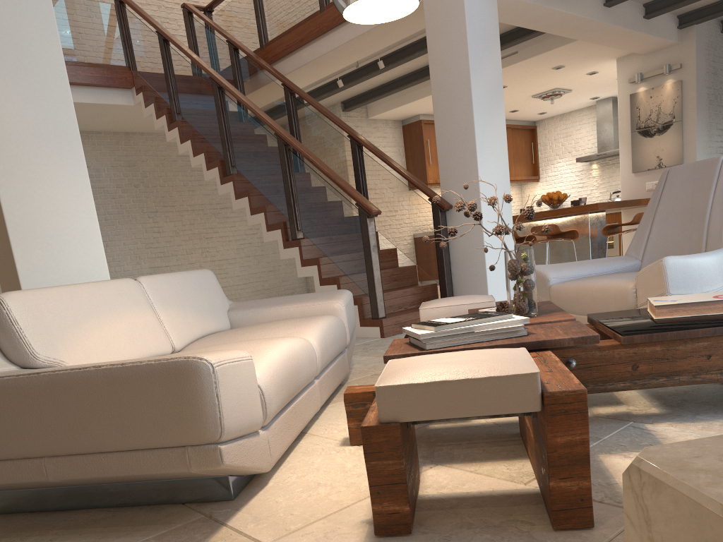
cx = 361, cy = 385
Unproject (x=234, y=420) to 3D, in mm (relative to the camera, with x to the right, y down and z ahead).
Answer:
(-365, 102, 1775)

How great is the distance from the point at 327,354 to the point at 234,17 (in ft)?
22.0

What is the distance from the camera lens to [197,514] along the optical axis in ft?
6.35

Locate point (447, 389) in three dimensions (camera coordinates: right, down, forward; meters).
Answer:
(0.21, 0.01, 1.51)

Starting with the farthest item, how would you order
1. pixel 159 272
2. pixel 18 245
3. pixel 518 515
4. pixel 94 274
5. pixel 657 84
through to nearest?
pixel 159 272 → pixel 657 84 → pixel 94 274 → pixel 18 245 → pixel 518 515

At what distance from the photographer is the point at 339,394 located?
11.0 ft

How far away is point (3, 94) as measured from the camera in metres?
2.98

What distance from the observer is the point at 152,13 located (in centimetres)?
912

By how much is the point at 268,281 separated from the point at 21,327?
8.95 metres

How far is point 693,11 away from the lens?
7354mm

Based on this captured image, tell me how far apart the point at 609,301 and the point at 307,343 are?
63.7 inches

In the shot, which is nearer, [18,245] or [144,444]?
[144,444]

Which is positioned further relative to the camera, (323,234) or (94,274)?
(323,234)

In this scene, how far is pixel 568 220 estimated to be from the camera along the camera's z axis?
23.1 ft

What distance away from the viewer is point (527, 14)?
5.90 m

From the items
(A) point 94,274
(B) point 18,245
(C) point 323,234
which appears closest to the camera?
(B) point 18,245

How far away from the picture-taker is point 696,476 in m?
0.52

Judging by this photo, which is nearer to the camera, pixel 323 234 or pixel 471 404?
pixel 471 404

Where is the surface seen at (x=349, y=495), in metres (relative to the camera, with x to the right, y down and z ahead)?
(-0.04, 0.34, 1.93)

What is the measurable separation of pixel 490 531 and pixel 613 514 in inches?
12.6

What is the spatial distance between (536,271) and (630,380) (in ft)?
5.29

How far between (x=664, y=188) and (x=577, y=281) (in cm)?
88

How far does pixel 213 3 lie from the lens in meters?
8.01
